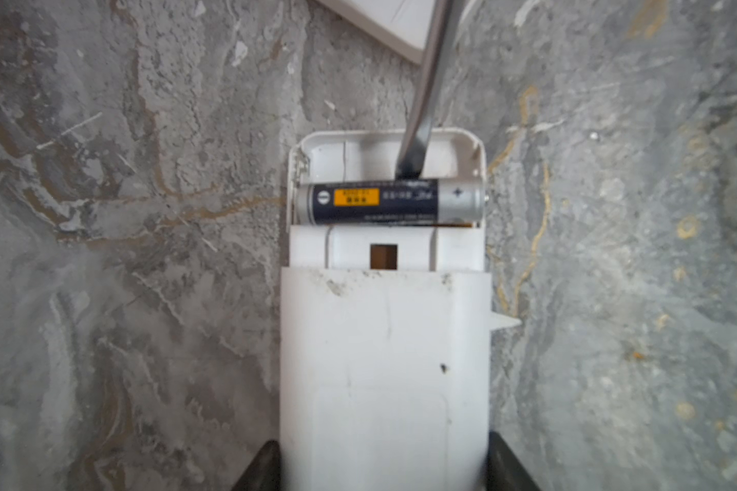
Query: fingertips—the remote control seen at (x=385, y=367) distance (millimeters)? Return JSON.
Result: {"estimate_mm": 29}
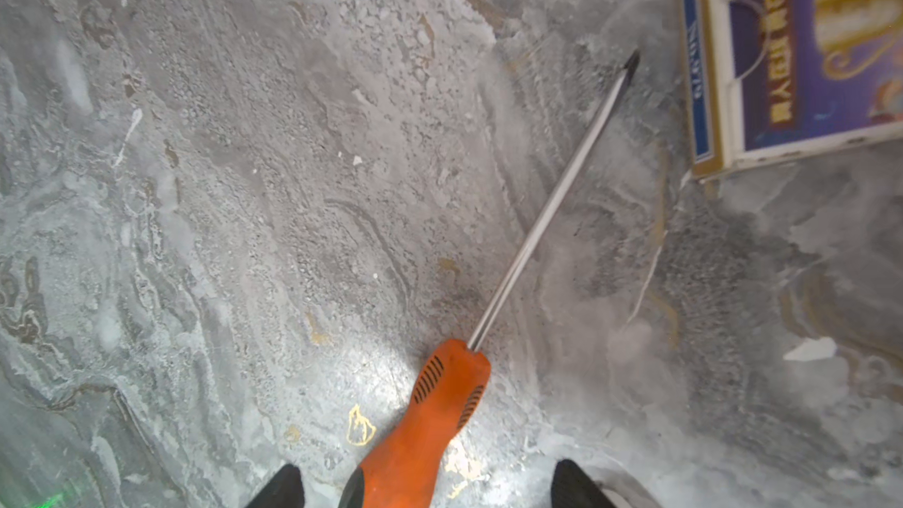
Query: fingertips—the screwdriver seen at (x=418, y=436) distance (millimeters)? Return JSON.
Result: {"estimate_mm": 24}
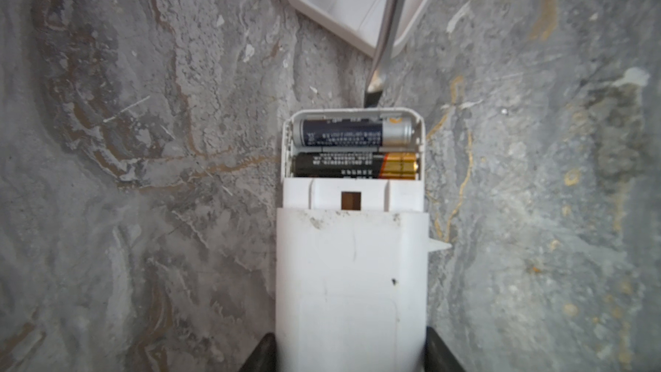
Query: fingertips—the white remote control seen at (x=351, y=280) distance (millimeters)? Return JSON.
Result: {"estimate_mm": 29}
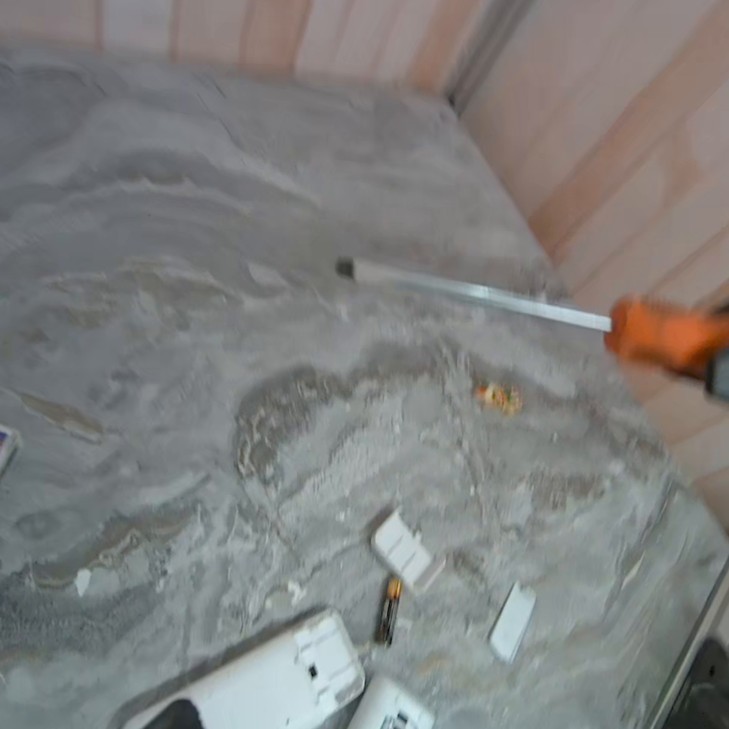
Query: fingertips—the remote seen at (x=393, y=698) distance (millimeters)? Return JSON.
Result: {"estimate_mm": 257}
